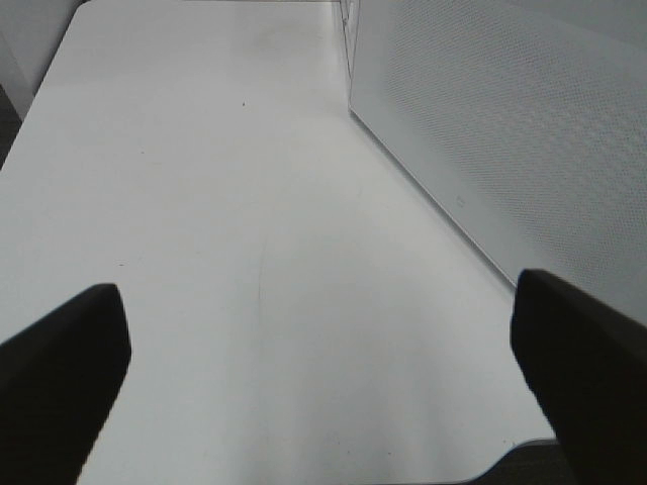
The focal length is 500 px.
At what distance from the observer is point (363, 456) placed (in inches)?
12.91

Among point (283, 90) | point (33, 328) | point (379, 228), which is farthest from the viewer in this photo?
point (283, 90)

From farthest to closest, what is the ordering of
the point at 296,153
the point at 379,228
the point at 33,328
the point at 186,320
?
1. the point at 296,153
2. the point at 379,228
3. the point at 186,320
4. the point at 33,328

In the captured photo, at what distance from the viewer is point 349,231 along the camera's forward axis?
44.5 centimetres

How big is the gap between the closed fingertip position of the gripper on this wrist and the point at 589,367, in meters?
0.057

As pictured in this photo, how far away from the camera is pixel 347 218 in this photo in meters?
0.455

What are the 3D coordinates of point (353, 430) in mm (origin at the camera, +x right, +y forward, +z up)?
(21, 337, -142)

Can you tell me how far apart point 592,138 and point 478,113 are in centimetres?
9.2

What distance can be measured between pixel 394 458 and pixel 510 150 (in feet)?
0.725

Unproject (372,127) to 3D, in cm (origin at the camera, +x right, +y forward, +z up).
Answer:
(5.2, 51.0, 9.5)

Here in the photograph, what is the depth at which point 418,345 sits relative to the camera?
0.378 meters

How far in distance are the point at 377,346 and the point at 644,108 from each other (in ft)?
0.752

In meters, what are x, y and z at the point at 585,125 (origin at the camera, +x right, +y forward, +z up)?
(0.151, 0.287, 0.054)

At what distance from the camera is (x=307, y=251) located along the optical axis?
1.414 feet

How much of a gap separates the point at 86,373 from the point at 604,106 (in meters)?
0.279

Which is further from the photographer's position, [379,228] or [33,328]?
[379,228]

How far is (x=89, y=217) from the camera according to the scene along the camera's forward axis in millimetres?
449

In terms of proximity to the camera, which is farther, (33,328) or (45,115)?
(45,115)

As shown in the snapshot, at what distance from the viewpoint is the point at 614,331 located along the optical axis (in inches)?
3.51

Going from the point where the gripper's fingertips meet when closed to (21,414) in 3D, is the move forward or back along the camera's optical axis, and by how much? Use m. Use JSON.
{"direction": "back", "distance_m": 0.039}

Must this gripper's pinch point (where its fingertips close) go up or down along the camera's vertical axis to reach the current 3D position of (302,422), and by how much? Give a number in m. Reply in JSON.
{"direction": "down", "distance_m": 0.106}

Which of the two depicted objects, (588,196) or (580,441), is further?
(588,196)

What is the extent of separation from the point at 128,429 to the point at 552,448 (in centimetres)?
28.4

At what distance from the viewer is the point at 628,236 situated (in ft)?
0.944

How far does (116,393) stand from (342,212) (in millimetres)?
351

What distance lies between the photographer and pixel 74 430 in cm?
9.8

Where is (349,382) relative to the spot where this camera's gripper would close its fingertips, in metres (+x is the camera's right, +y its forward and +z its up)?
(0.020, 0.238, -0.085)
